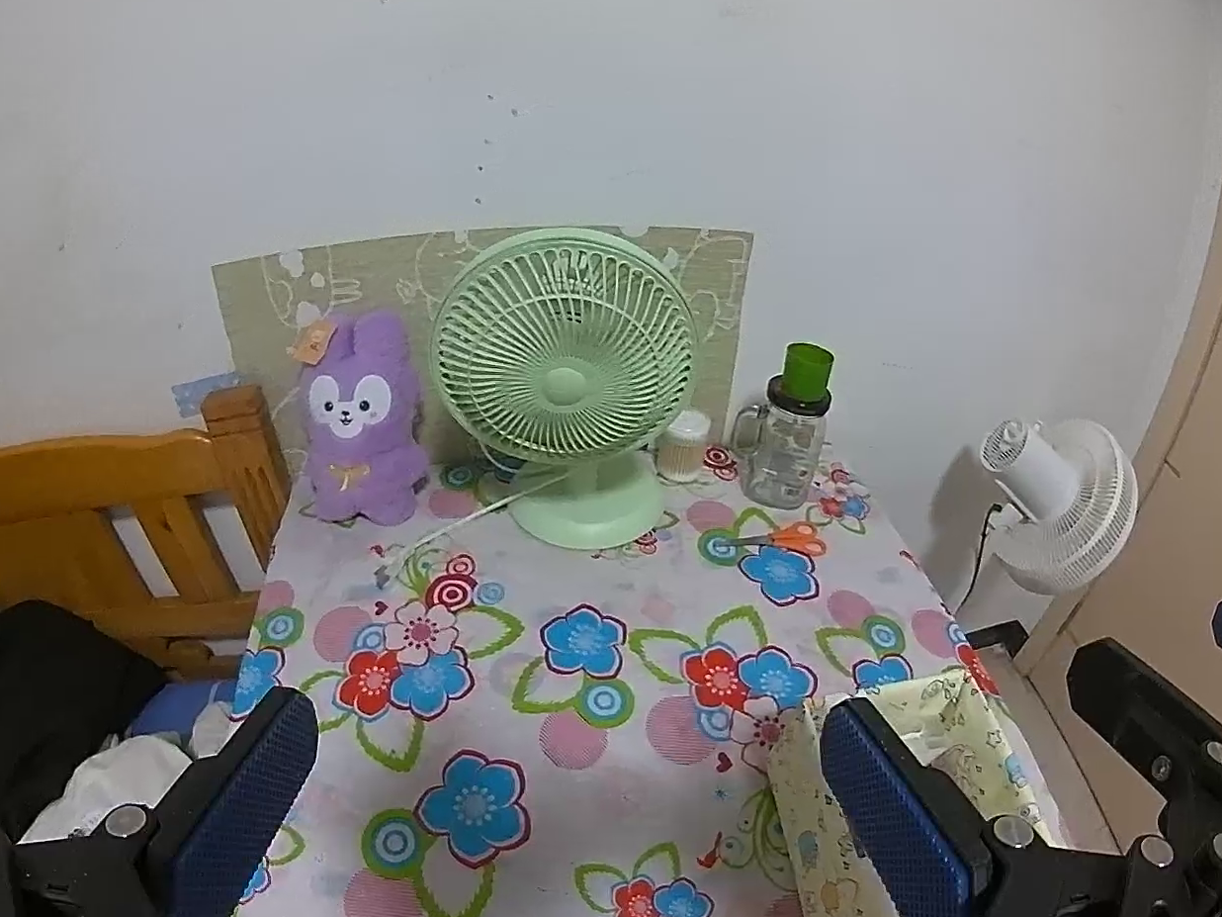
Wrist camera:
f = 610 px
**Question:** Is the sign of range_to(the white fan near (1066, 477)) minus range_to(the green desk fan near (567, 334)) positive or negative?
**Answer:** positive

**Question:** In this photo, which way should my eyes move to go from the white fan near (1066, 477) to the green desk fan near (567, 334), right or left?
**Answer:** left

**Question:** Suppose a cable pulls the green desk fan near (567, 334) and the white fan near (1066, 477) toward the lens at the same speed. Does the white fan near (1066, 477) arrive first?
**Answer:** no

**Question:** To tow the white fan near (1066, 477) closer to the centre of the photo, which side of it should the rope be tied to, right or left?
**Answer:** left

